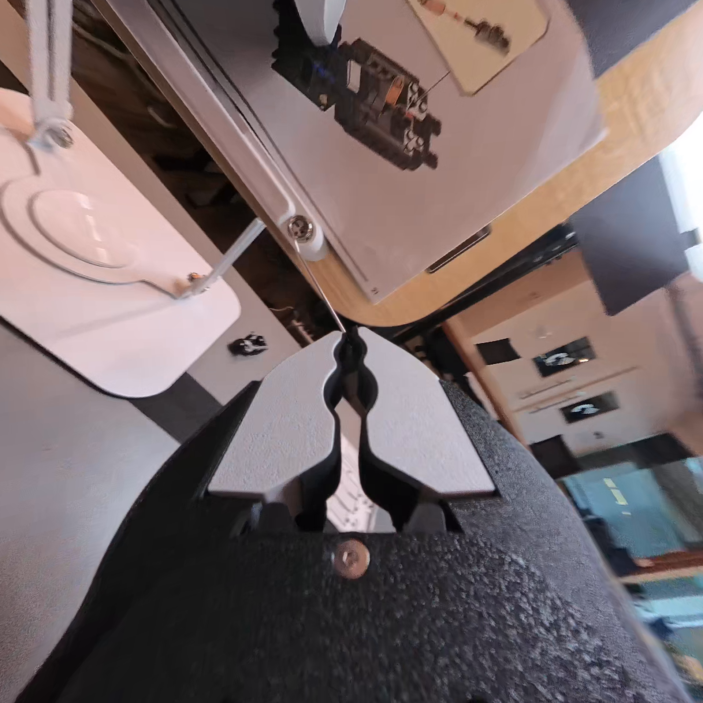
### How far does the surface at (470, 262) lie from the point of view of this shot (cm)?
Looks like 16.0 cm.

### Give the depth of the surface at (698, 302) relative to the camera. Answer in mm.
I'd say 3718 mm.

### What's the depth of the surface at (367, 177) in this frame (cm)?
That's 12.5 cm.

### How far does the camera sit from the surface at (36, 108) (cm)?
About 19.3 cm.

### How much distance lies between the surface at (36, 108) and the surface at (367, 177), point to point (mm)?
239 mm or so.

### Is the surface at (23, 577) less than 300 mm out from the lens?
yes

